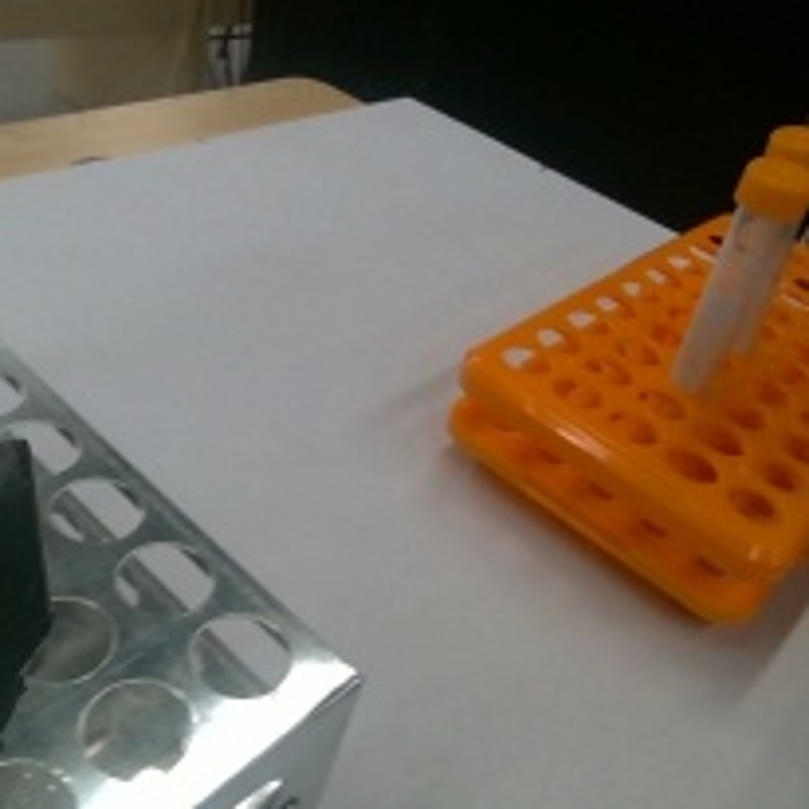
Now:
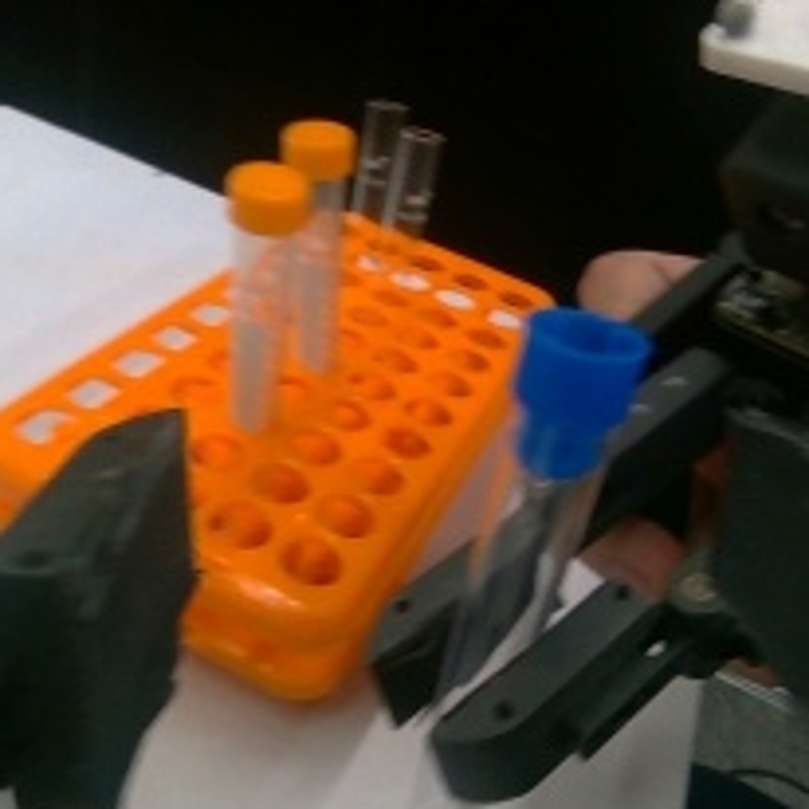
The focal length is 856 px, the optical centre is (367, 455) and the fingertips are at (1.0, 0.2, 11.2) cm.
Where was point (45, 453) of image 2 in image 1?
[524, 379]
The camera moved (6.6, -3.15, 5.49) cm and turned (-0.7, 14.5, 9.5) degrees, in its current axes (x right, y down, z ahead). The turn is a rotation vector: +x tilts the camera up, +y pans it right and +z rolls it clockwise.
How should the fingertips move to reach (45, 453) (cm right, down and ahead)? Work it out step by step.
Match in image 1: (524, 379)
Lens distortion: small
Corrected for the turn = (524, 379) rotated by (0.7, -14.5, -9.5) degrees = (291, 363)
Shift in x = 291 - 45 = 246 px
Pixels from centre = 291 - 367 = -76 px
Depth = (focal length * move right - pixels from centre * move ahead) / shift = (856 * 6.6 - (-76) * 5.49) / 246 = (5649.6 - (-417.24)) / 246 = 6066.84 / 246 = 24.7 cm
Right of the camera = (x - centre x) * depth / focal length = (45 - 367) * 24.7 / 856 = -9.3 cm
Down from the camera = (y - centre y) * depth / focal length = (453 - 455) * 24.7 / 856 = -0.1 cm
Offset = (right, down, depth) - fingertips = (-9.3, -0.1, 24.7) - (1.0, 0.2, 11.2) = (-10.3, -0.3, 13.5) cm
Would the fingertips close on that exact spot? no
